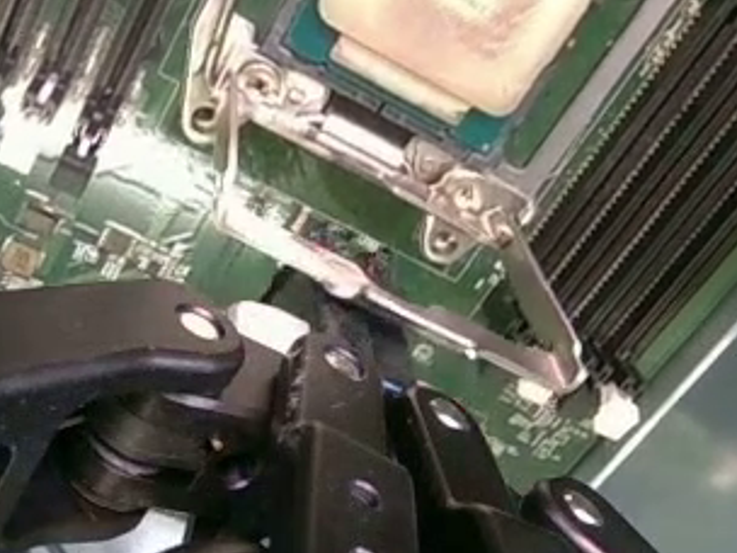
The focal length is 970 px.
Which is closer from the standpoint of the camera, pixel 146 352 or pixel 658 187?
pixel 146 352

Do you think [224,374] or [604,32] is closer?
[224,374]

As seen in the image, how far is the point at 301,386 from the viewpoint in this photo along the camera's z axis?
119mm

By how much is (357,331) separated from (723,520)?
0.10m

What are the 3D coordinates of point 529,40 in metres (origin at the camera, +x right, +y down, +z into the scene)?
(0.028, -0.042, 0.180)

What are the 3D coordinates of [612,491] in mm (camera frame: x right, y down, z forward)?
(56, 50, 228)

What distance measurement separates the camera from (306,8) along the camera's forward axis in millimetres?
175

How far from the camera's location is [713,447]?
8.12 inches

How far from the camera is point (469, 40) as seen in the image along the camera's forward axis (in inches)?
7.02

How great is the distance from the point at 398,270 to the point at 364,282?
53 mm

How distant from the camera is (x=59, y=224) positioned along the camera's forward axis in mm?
194

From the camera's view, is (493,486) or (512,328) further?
(512,328)

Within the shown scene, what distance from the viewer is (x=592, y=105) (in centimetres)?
19.3

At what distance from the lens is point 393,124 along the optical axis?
0.19 m

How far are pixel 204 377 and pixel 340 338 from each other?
32 mm

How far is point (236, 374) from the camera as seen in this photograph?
0.12 m

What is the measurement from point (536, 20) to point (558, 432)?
0.329 feet

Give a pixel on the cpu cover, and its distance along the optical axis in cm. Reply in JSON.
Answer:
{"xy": [272, 86], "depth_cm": 17.9}
